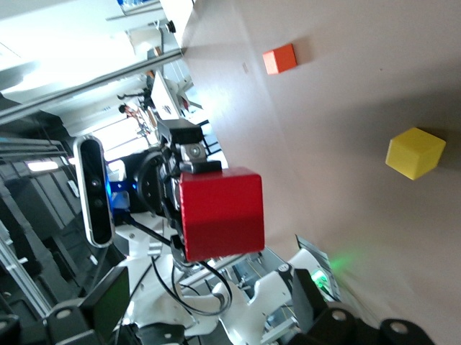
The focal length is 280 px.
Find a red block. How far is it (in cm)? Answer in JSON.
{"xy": [221, 201], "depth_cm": 20.6}
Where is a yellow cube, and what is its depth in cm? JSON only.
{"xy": [415, 151], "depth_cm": 37.9}
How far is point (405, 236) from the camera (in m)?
0.54
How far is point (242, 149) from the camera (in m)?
1.24
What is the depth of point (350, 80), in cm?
49.6
